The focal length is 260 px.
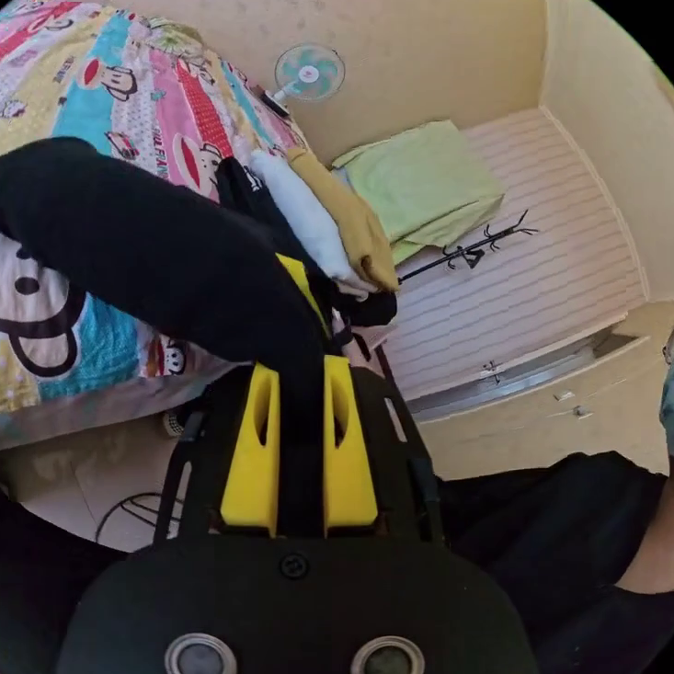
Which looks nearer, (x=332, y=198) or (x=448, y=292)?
(x=332, y=198)

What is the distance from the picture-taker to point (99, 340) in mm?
186

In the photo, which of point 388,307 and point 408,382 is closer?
point 388,307

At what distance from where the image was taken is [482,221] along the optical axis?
2138 mm

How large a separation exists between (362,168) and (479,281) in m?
1.533

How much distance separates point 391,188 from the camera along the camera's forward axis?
2077 mm

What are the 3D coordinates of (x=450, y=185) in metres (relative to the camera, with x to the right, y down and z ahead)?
(1.021, -1.343, 2.002)

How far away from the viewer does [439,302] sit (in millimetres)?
2564

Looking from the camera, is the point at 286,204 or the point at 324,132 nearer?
the point at 286,204

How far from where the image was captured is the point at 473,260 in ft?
7.286

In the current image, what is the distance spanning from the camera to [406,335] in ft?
8.938

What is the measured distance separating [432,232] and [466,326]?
0.985m

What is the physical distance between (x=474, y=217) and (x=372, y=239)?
2.170 m

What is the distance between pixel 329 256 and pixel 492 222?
2498mm

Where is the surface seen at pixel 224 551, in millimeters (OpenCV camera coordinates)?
(-23, 46, 40)

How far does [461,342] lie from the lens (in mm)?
2515

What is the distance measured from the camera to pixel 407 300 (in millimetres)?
2678

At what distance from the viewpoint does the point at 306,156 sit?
1.610ft

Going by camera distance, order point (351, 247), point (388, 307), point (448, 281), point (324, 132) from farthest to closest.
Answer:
point (448, 281) > point (324, 132) > point (388, 307) > point (351, 247)

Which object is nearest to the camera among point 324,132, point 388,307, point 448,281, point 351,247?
point 351,247

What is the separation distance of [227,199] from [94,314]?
0.364m

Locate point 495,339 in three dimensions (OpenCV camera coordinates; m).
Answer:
(1.594, -0.003, 2.377)

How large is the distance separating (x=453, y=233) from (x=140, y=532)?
2838 mm
